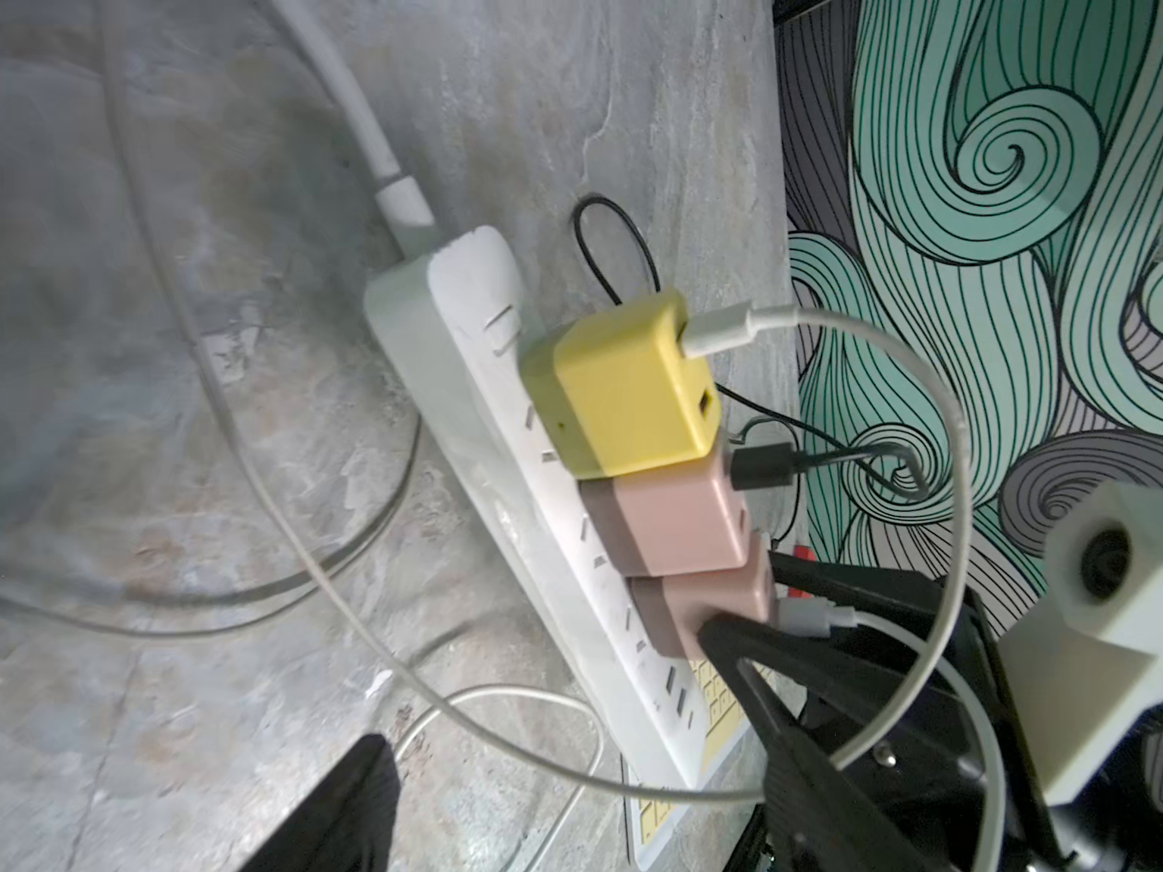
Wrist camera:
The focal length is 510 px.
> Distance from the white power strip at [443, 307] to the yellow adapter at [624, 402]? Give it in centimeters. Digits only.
5.2
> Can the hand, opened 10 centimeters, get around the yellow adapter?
Yes
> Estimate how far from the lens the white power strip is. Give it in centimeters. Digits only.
12.9
